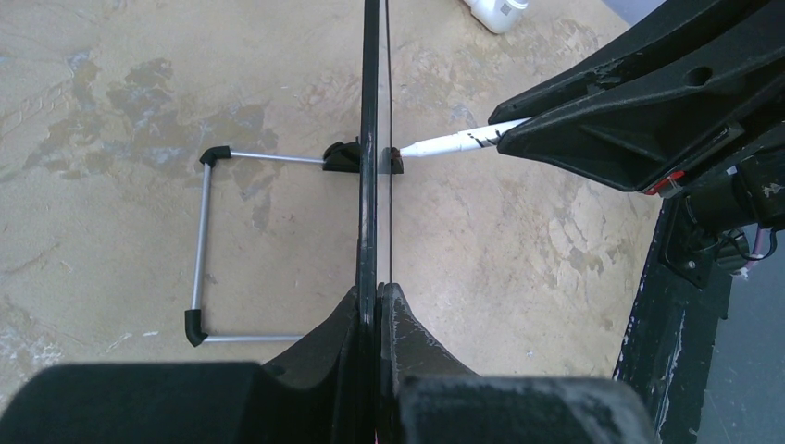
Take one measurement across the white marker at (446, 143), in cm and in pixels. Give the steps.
Physical size ≈ 5.1 cm
Edges: (400, 153), (504, 133)
Apparent size = √((504 - 400)² + (153 - 133)²) = 106 px
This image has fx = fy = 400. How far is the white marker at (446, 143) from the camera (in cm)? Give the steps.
Distance from the camera = focal length × physical size / apparent size = 400 × 5.1 / 106 = 19.2 cm
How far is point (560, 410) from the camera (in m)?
0.032
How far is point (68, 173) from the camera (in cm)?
28.9
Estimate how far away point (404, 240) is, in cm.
36.6
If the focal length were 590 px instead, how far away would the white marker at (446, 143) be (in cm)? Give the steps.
Distance from the camera = focal length × physical size / apparent size = 590 × 5.1 / 106 = 28.4 cm
